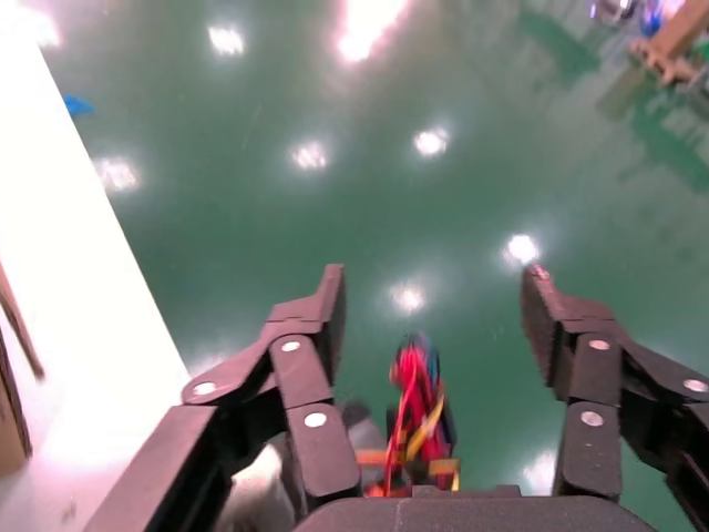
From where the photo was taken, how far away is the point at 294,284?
1537 mm

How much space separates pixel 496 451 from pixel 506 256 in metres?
0.886

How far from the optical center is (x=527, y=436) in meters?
1.530

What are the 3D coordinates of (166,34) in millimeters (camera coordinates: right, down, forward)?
(-750, -931, 2028)

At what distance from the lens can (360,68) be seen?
2488mm

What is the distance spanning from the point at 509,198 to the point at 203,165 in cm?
142.0

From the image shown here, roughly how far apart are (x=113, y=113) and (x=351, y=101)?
102.4cm

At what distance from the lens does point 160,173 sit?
1595 mm

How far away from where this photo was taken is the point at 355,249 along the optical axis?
1.724 m

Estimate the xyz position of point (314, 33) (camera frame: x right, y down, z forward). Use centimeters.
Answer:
(-20.1, -118.9, 251.2)

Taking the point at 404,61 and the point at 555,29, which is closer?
the point at 404,61

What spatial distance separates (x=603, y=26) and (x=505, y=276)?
4.970m

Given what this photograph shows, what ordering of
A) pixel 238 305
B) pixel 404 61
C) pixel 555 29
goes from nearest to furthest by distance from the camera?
pixel 238 305
pixel 404 61
pixel 555 29

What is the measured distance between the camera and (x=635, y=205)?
287.6 centimetres

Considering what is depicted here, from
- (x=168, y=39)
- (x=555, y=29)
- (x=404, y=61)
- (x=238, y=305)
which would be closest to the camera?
(x=238, y=305)

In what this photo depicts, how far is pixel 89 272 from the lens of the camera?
23.88 inches

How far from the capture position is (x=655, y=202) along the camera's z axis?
303.5 cm

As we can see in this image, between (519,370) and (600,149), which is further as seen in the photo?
(600,149)

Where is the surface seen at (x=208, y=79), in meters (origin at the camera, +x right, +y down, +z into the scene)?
(-0.565, -0.732, 1.962)

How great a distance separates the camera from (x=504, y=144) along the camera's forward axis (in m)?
2.643

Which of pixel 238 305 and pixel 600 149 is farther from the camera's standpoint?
pixel 600 149

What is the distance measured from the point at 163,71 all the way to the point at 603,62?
4.214m

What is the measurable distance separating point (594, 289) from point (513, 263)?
47.5 cm
